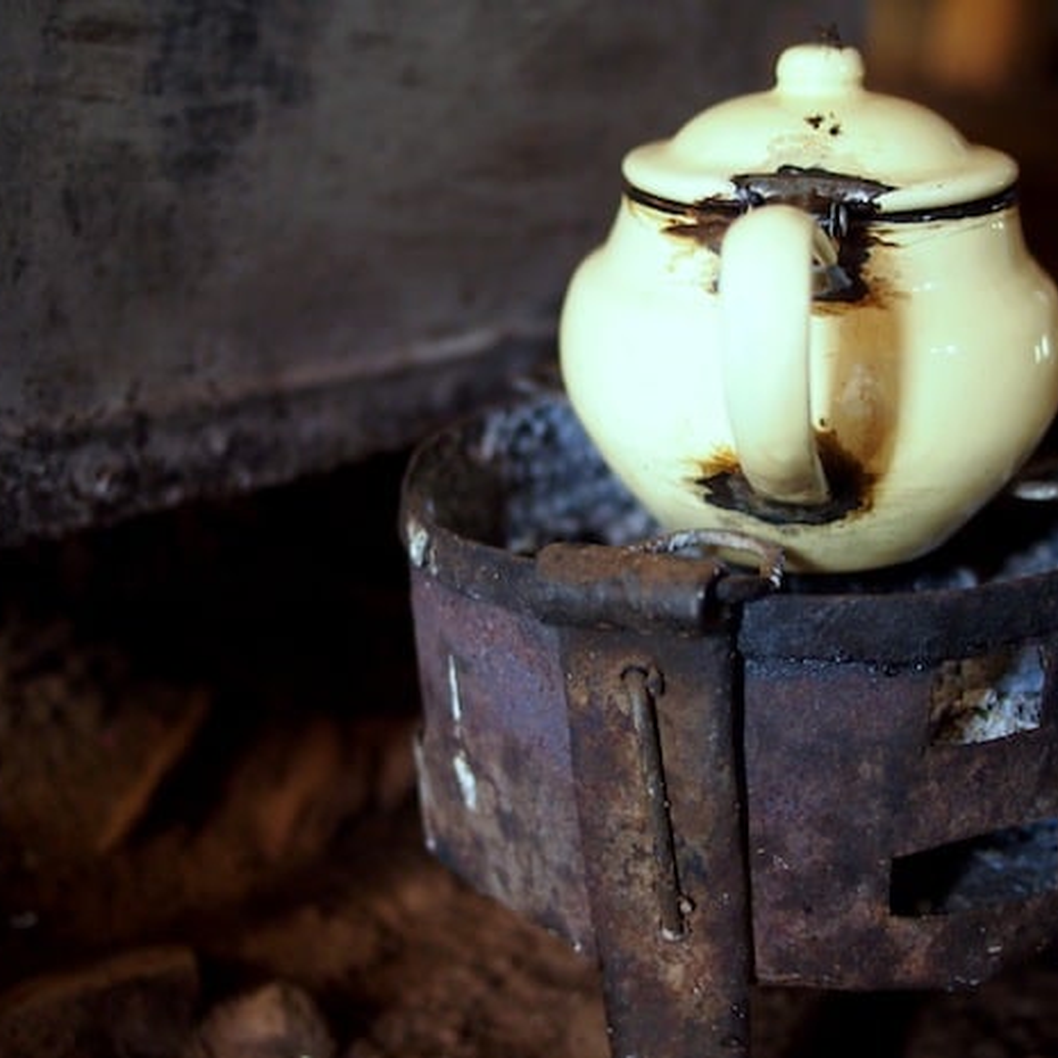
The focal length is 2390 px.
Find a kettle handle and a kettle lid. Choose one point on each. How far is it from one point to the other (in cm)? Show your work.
Kettle handle: pixel (772, 351), depth ~ 65.7 cm
Kettle lid: pixel (820, 139), depth ~ 71.3 cm
Gap in the image plane ~ 7.0 cm
Depth gap = 71.3 - 65.7 = 5.6 cm
Straight-line distance = sqrt(gap in the image plane**2 + depth gap**2) = sqrt(7.0**2 + 5.6**2) = 9.0 cm
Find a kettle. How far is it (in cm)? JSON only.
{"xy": [815, 324], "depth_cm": 69.6}
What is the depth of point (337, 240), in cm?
95.1
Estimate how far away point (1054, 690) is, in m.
0.72
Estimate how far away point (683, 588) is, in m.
0.67
